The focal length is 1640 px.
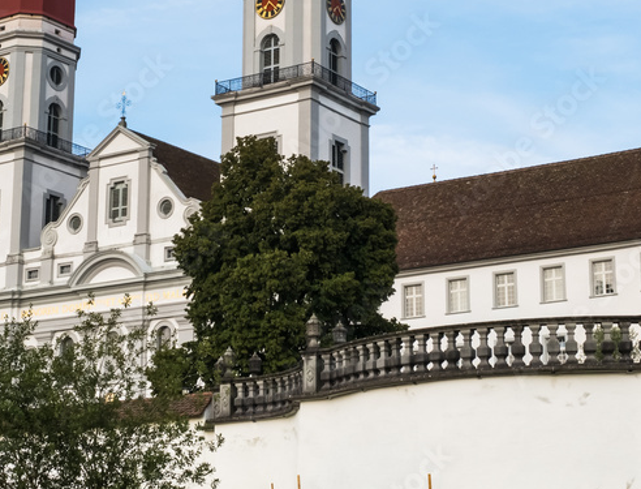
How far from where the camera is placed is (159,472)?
868 inches

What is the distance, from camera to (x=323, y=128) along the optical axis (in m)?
68.8

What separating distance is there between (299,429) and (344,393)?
1284mm

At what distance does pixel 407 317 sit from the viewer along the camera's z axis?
6063 cm

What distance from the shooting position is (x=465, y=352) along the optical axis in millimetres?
27376

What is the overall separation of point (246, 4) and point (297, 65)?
453cm

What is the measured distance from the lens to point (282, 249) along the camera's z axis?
4327 cm

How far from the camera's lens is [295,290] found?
42450 mm

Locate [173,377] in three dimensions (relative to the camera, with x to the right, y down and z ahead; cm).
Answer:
(-216, 196, 2418)

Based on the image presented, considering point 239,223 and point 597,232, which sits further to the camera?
point 597,232

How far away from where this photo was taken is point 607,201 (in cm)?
5849

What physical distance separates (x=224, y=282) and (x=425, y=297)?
60.4 feet

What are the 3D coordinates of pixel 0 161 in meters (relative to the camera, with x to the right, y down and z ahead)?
(-15.39, -4.00, 78.09)

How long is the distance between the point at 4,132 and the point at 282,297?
128 ft

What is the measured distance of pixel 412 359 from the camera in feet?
91.4

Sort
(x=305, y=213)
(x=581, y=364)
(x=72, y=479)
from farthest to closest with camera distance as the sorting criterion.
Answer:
(x=305, y=213), (x=581, y=364), (x=72, y=479)

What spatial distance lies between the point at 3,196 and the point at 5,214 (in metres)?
1.16

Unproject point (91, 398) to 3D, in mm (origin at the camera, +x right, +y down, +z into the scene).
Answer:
(-3091, 2081, 22102)

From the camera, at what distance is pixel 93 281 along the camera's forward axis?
7167 centimetres

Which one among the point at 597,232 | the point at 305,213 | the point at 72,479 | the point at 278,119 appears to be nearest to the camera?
the point at 72,479

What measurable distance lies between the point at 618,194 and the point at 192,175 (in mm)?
22268

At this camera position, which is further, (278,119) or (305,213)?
(278,119)

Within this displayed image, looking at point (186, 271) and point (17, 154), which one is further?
point (17, 154)
